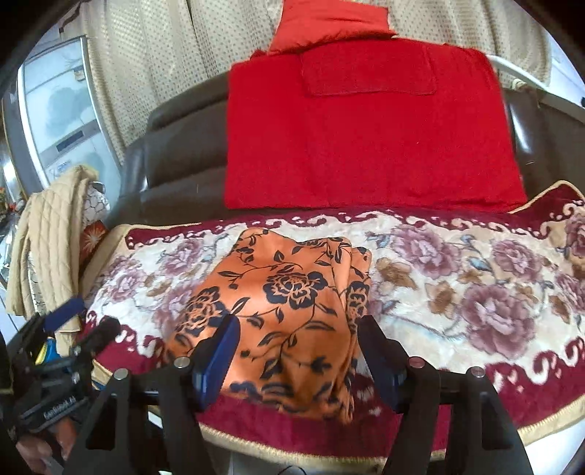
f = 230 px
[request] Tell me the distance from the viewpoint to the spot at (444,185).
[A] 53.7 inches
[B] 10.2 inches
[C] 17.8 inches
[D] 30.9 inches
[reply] C
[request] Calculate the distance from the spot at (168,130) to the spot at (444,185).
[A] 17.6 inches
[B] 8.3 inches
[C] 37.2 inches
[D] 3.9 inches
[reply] C
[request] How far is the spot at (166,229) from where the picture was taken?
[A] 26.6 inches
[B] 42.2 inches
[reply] A
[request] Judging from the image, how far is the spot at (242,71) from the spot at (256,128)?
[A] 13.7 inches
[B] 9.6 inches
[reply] B
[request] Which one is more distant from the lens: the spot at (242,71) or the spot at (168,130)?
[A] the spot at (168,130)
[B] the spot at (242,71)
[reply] A
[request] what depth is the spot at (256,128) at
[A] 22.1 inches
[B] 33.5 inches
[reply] A
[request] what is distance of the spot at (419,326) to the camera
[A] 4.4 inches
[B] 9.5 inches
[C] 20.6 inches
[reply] B
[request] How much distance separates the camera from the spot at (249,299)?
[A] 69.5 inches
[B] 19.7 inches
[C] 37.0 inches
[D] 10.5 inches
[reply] D
